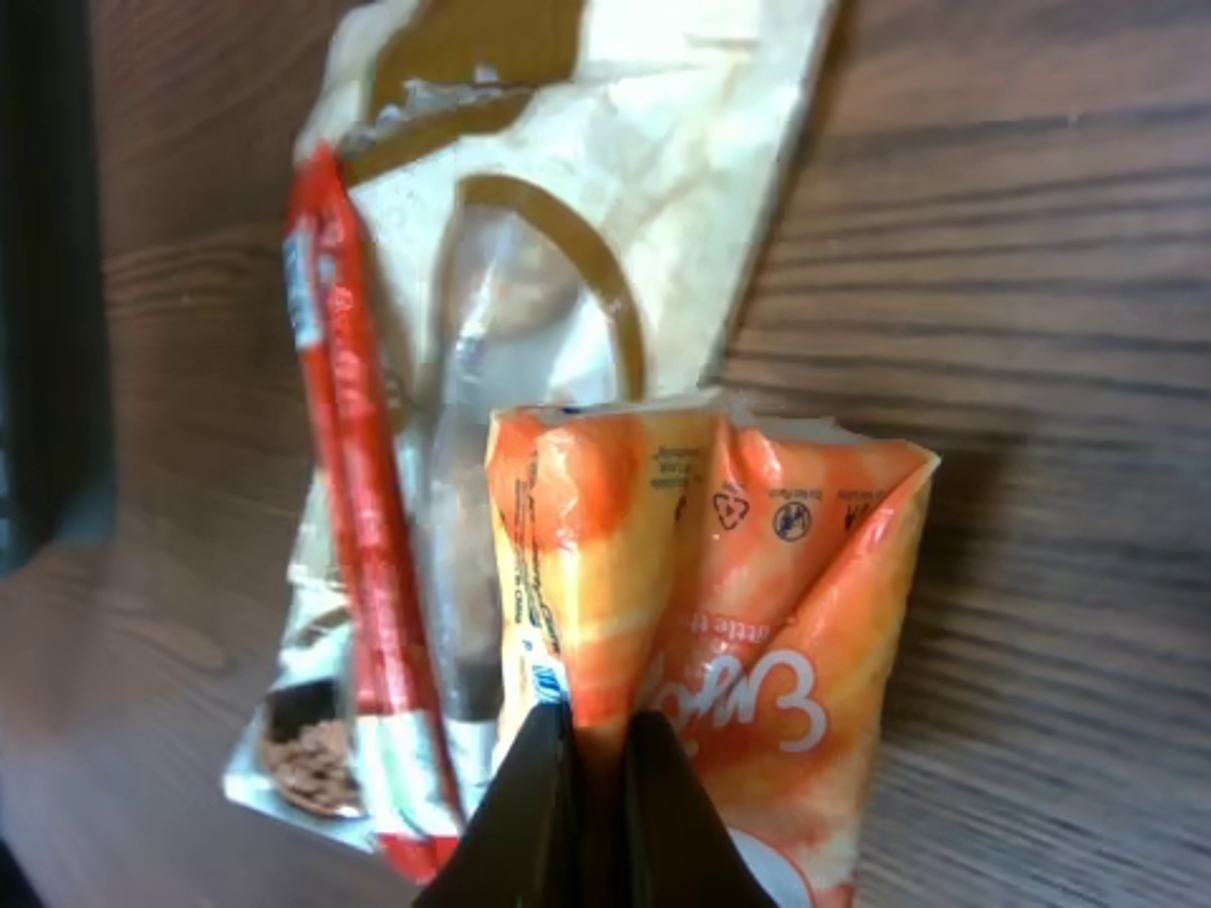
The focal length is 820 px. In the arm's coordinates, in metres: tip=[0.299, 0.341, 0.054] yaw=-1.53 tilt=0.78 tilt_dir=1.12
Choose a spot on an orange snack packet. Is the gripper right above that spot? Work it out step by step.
Orange snack packet: pixel (753, 593)
Where the gripper would land: (849, 628)
Error right in the image ≈ 0.010 m, after correcting for the viewing angle (in raw pixels, the point is left of the landing spot)
Error up in the image ≈ 0.018 m
Image right, in the arm's axes = (cos(yaw), sin(yaw)) = (cos(-1.53), sin(-1.53)) = (0.041, -0.999)
Image up, in the arm's axes = (-sin(yaw), cos(yaw)) = (0.999, 0.041)
Move = error right × image right + error up × image up = 0.010 × (0.041, -0.999) + 0.018 × (0.999, 0.041) = (0.018, -0.009) m
New position = tip + move = (0.299, 0.341) + (0.018, -0.009) = (0.317, 0.332) m
Length of the move = √(0.018² + (-0.009)²) = 0.02012 m
Lined up (within 0.02 m)? 0.02012 ≥ 0.02, so no
